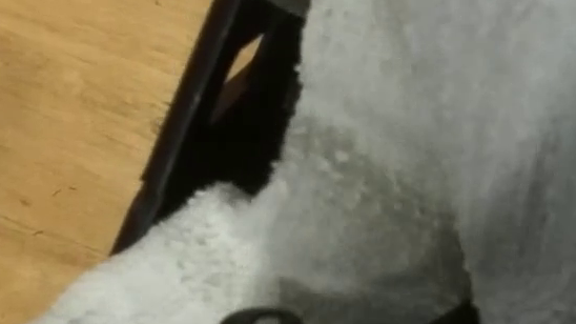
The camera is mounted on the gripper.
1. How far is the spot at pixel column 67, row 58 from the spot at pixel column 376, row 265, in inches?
about 7.8 in
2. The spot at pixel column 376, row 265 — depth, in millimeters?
about 138 mm
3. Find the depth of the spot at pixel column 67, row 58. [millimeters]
about 301 mm
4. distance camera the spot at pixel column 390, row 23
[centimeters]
about 12.9 cm
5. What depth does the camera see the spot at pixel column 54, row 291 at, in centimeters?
about 33.5 cm
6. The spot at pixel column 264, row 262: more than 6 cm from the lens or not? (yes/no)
yes
